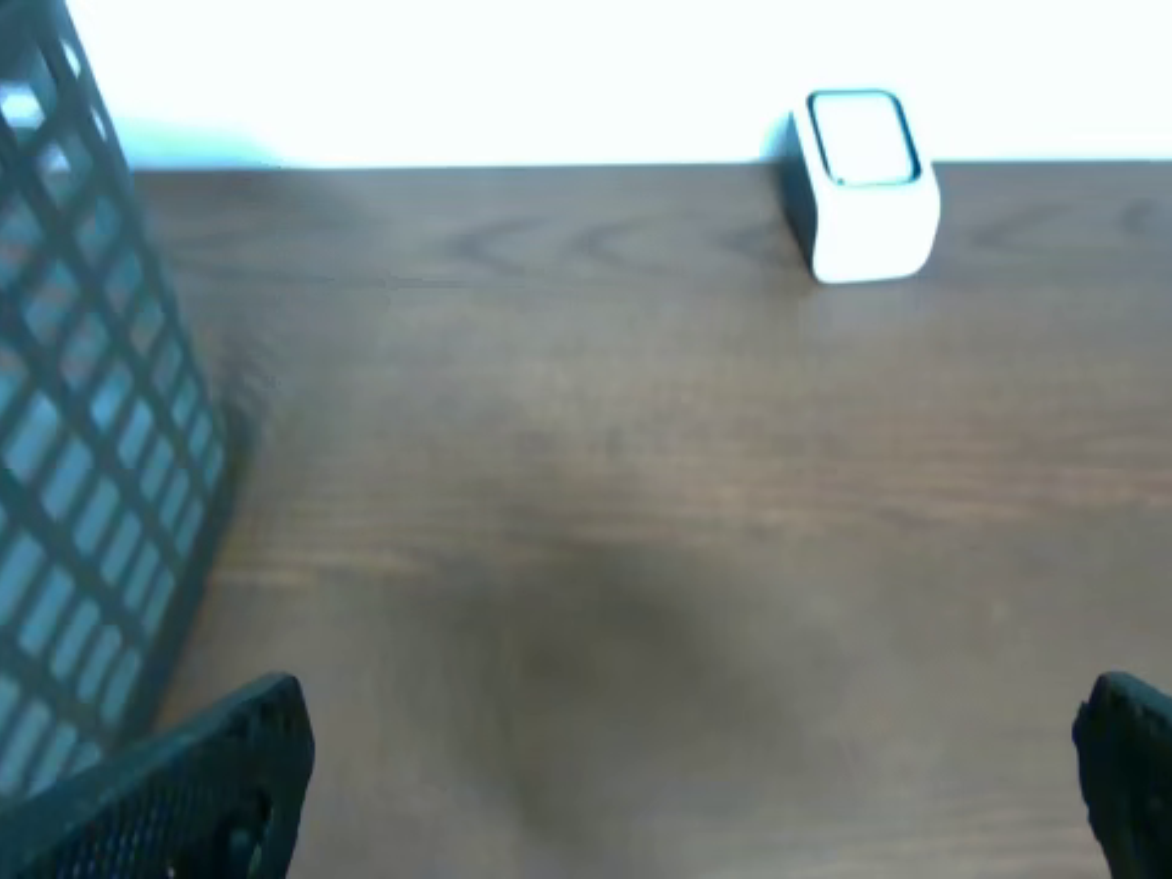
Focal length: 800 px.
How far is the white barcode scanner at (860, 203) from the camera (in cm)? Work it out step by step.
Actual size ≈ 13.1 cm
Edges: (855, 91), (865, 279)
Apparent size = √((865 - 855)² + (279 - 91)²) = 188 px
Depth = focal length · actual size / apparent size = 800 · 13.1 / 188 = 55.7 cm
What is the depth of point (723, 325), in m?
0.54
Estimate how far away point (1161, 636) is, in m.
0.42
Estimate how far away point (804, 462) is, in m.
0.47
